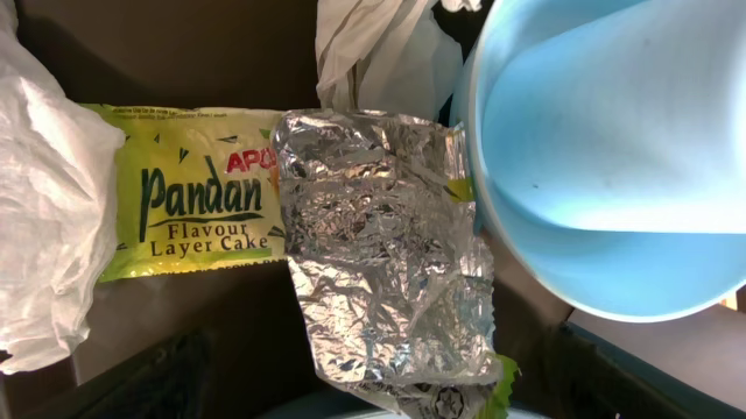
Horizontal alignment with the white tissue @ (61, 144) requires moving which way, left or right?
left

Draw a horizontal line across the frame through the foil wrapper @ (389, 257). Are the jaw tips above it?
no

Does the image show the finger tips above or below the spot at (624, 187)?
below

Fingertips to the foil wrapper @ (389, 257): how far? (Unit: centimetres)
2.4 centimetres

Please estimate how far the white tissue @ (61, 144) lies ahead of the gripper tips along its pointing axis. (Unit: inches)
0.8 inches

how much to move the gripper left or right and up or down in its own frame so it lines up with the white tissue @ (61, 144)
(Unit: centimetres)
left by 7.7 centimetres / up by 4.6 centimetres

